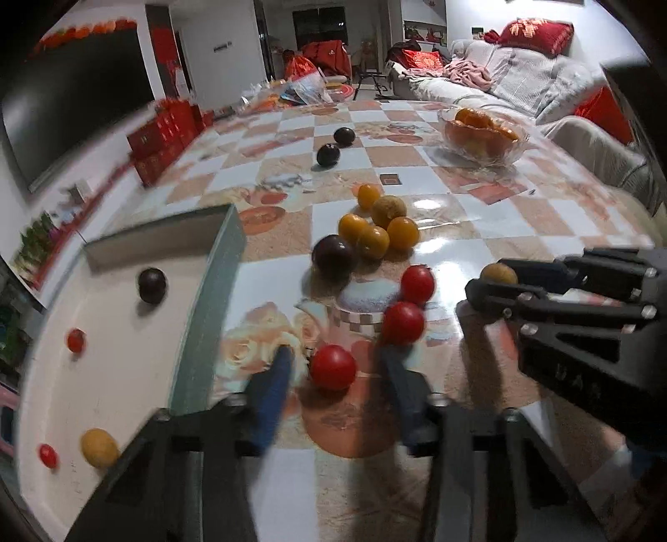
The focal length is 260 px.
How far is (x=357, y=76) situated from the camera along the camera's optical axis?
211.9cm

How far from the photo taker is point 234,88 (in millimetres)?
3226

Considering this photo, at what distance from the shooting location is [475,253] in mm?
167

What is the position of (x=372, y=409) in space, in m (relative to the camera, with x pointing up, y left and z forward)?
(-0.059, -0.017, 0.112)

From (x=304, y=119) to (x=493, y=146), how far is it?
33.7cm

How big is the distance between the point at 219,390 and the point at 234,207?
0.400ft

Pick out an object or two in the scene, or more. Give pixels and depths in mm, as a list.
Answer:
- tomato [332, 367]: 109 mm

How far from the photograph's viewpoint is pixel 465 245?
172mm

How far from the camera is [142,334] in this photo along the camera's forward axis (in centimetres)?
14.0

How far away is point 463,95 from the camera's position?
1.077 m

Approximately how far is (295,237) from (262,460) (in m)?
0.152

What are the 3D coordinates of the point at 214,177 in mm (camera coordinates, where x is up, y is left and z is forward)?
(140, 158, 288)

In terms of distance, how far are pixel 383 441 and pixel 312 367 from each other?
0.160 ft

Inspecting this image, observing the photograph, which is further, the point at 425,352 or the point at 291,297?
the point at 291,297

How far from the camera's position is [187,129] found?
6.059 feet

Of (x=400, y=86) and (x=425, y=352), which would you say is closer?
(x=425, y=352)

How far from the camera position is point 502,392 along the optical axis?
106 mm

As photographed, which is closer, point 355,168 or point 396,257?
point 396,257
